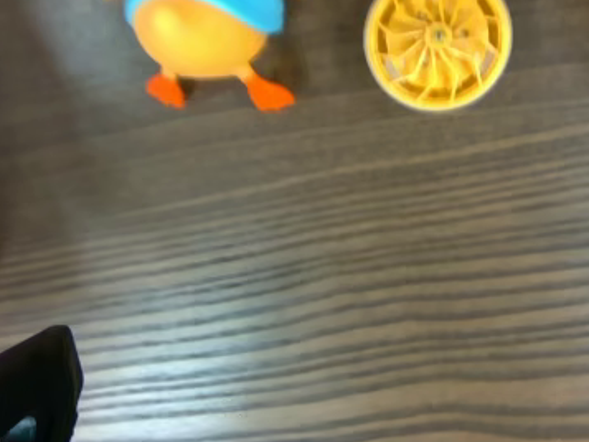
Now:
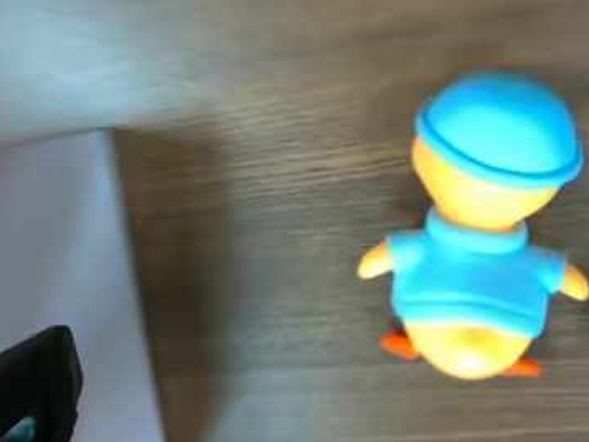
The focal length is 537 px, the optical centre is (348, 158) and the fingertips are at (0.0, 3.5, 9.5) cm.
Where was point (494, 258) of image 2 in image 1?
out of view
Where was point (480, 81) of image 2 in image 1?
out of view
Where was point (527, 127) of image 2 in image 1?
out of view
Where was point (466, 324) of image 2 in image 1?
out of view
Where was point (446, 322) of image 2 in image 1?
out of view
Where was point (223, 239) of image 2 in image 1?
[4, 9]
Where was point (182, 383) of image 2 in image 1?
out of view
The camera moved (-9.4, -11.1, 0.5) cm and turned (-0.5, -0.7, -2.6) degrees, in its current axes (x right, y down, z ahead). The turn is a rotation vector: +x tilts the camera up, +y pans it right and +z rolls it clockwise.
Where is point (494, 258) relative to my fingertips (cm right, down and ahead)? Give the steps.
Match in image 1: out of view, so can't triangulate
Depth ≈ 17.9 cm
Right of the camera = (x − centre x) × depth ÷ focal length = (494 − 348) × 17.9 ÷ 537 = 4.9 cm
Down from the camera = (y − centre y) × depth ÷ focal length = (258 − 158) × 17.9 ÷ 537 = 3.3 cm
From the fingertips = (right, down, depth) − fingertips = (4.9, 3.3, 17.9) − (0.0, 3.5, 9.5) = (4.9, -0.2, 8.4) cm
Between the fingers? no
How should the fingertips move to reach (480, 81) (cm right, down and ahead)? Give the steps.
Match in image 1: out of view, so can't triangulate
Depth ≈ 17.1 cm
Right of the camera = (x − centre x) × depth ÷ focal length = (480 − 348) × 17.1 ÷ 537 = 4.2 cm
Down from the camera = (y − centre y) × depth ÷ focal length = (81 − 158) × 17.1 ÷ 537 = -2.5 cm
From the fingertips = (right, down, depth) − fingertips = (4.2, -2.5, 17.1) − (0.0, 3.5, 9.5) = (4.2, -6.0, 7.6) cm
Between the fingers? no
